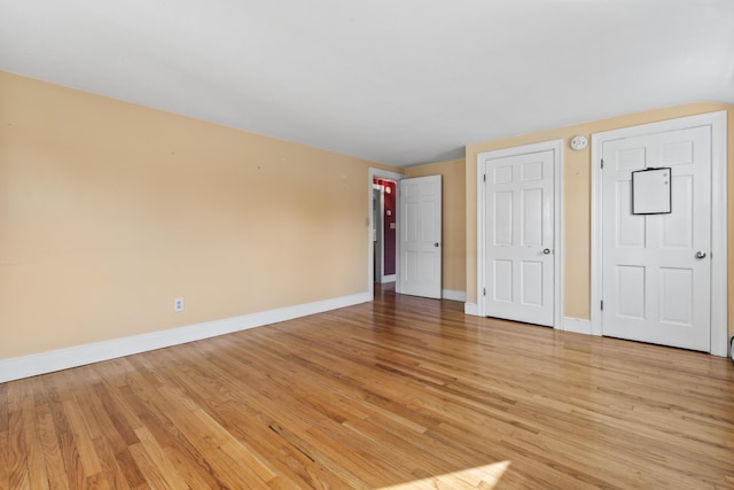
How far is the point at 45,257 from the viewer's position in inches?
105

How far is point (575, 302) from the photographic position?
3752 mm

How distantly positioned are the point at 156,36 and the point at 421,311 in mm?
4136

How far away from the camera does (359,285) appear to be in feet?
17.8

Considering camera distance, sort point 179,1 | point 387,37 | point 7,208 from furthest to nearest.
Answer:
point 7,208
point 387,37
point 179,1

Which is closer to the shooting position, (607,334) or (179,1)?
(179,1)

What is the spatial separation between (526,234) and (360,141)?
2.47m

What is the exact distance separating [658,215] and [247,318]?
4.58 meters

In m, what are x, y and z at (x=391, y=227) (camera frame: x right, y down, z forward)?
(0.58, -0.41, 7.68)

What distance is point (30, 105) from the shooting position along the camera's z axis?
103 inches

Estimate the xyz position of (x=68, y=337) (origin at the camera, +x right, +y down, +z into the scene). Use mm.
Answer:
(-2539, 790, 2766)

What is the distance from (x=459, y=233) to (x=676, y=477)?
4.23 m

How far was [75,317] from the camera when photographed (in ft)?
9.19

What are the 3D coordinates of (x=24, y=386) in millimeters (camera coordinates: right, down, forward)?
(-2552, 1052, 2426)

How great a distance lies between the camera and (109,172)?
2975 millimetres

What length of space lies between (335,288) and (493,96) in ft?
10.9

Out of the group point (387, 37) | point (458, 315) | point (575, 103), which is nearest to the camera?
point (387, 37)

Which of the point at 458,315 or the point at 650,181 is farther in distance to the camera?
the point at 458,315

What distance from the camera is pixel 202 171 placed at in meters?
3.57

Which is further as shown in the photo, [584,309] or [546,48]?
[584,309]

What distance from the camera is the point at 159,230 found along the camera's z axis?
3.27m

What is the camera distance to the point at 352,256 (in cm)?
532

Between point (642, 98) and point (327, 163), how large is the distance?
3.67 metres
